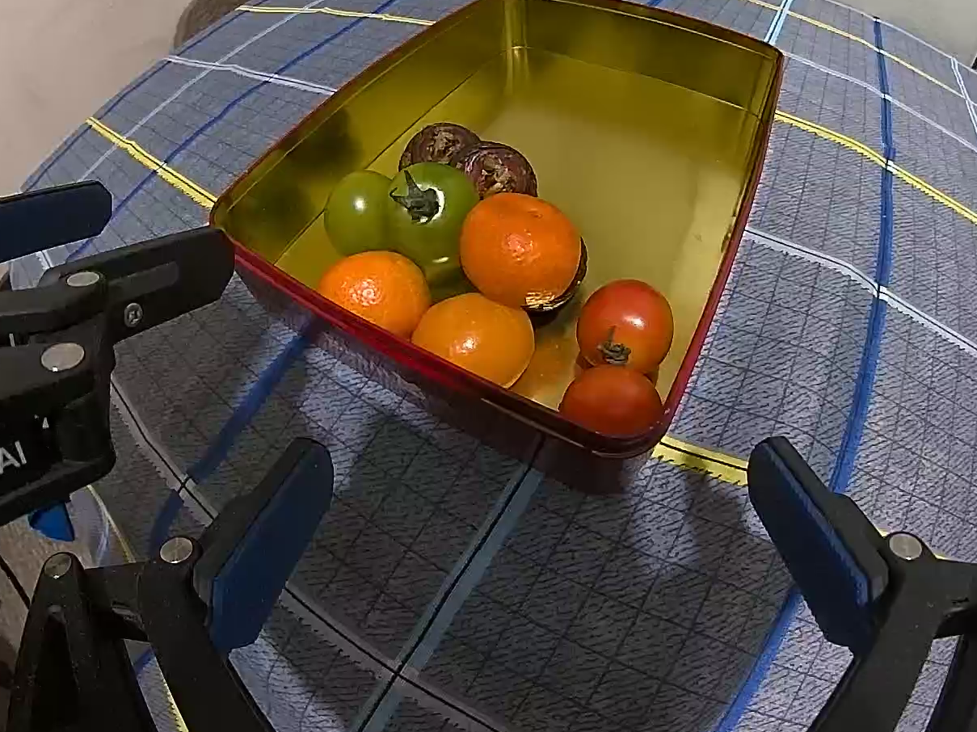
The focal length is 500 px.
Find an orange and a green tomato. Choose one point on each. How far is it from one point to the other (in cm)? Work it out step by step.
Orange: at (487, 337), depth ≈ 14.9 cm
Green tomato: at (433, 199), depth ≈ 15.6 cm
Gap in the image plane ≈ 4.8 cm
Depth gap = 15.6 − 14.9 = 0.7 cm
Straight-line distance = √(gap in the image plane² + depth gap²) = √(4.8² + 0.7²) = 4.9 cm
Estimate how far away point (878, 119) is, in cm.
27.2
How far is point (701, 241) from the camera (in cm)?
20.7
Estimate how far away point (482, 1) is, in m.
0.255
